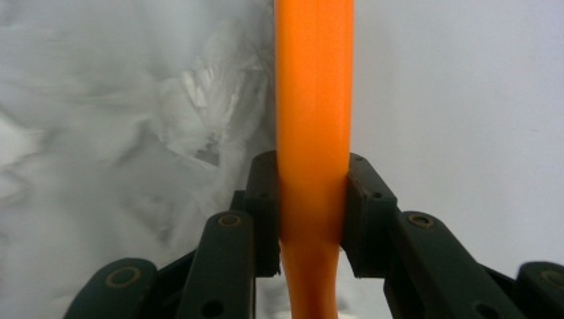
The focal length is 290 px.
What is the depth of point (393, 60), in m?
0.161
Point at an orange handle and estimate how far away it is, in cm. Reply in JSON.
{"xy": [314, 21], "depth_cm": 7.9}
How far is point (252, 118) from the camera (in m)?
0.151
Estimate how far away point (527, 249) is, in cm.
18.7
